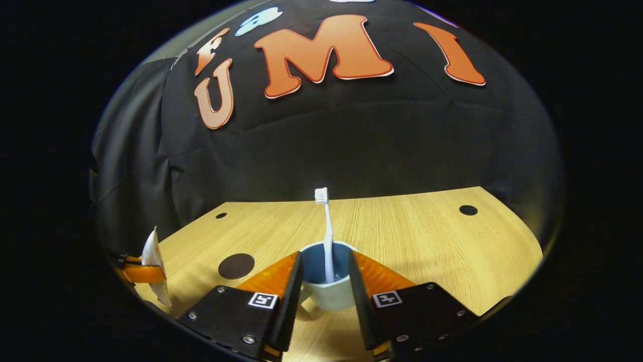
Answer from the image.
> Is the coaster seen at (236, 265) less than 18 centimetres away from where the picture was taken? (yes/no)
No.
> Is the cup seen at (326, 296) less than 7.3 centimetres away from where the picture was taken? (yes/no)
No.
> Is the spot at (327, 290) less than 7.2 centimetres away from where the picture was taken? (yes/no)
No.
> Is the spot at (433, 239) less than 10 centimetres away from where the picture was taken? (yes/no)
No.
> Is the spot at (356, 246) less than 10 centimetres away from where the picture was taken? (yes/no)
No.
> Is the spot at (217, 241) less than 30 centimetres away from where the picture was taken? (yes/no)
No.
